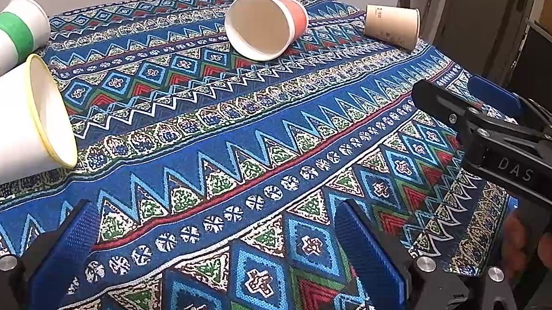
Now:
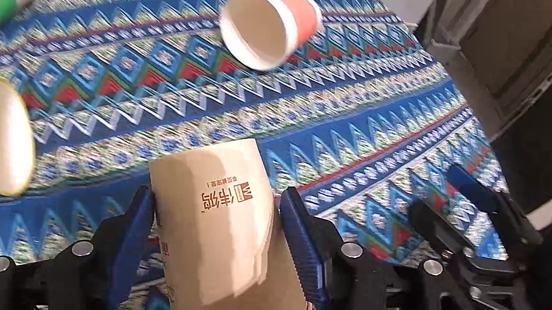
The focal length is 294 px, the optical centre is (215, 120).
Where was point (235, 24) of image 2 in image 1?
[238, 31]
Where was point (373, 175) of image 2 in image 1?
[397, 117]
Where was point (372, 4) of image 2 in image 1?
[345, 9]
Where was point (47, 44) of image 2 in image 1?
[70, 70]
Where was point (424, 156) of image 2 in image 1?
hidden
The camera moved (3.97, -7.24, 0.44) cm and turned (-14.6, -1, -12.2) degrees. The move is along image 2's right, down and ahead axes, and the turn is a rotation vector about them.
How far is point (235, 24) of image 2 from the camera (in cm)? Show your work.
Match in image 1: (238, 31)
Lens distortion: small
Corrected for the turn = (238, 31) rotated by (14.6, 1, 12.2) degrees = (275, -51)
Disparity in y = -51 - 24 = -75 px
Pixels from centre = -51 - 120 = -171 px
Depth = (focal length × move down - pixels from centre × move ahead) / disparity = (294 × (-7.24) - (-171) × 0.44) / (-75) = (-2128.56 - (-75.24)) / (-75) = -2053.32 / (-75) = 27.4 cm
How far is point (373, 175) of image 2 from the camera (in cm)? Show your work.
Match in image 1: (397, 117)
Lens distortion: too large to triangulate
Depth ≈ 22.5 cm
